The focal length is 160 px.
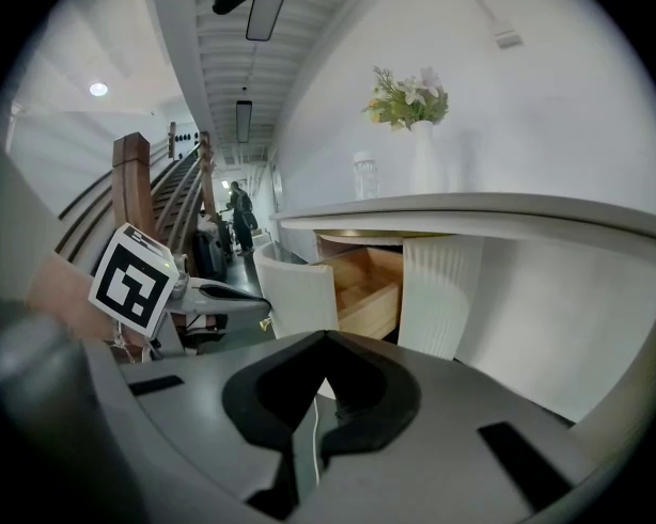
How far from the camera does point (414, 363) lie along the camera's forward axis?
67 mm

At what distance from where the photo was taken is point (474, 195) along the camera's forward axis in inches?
2.50

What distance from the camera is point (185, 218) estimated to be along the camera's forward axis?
1.35 m

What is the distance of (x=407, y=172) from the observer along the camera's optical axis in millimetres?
626

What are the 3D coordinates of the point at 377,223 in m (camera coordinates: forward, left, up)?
(0.127, -0.041, 0.032)

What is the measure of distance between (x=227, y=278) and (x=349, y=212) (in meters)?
2.58

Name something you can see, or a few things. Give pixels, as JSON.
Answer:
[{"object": "glass", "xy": [365, 176]}, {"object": "staircase", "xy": [156, 187]}]

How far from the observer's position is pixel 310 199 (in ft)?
5.60

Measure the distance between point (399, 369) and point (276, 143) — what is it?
3579 millimetres

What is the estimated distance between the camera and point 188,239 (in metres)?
1.47

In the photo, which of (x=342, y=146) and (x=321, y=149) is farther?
(x=321, y=149)

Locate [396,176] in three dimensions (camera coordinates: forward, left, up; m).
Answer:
(0.684, -0.333, 0.411)

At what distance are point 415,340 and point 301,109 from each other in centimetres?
224.6

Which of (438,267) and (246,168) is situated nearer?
(438,267)

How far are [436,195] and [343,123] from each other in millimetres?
1245

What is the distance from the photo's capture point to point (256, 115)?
2.09m

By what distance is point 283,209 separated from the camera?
2957mm

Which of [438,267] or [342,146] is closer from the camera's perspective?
[438,267]
